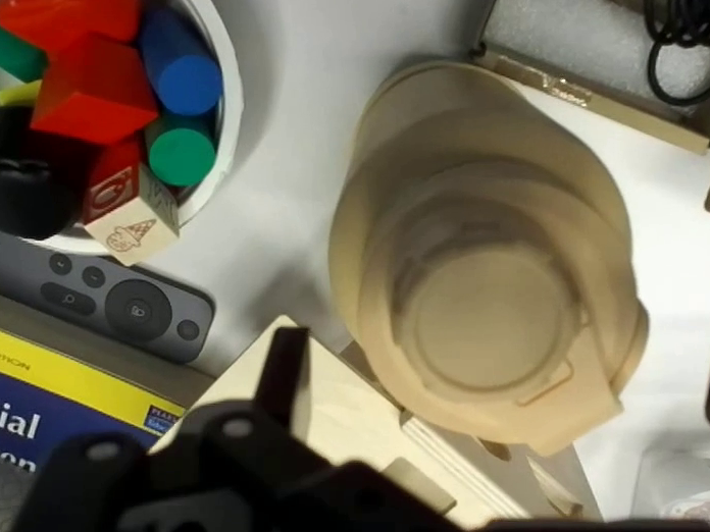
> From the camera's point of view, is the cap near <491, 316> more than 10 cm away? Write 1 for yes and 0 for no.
1
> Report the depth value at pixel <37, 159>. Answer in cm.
33.6 cm
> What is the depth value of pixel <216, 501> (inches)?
4.4 in
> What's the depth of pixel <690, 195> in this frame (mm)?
410 mm
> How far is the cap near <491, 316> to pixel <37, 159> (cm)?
25.3 cm
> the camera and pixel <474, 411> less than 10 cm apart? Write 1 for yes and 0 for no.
0
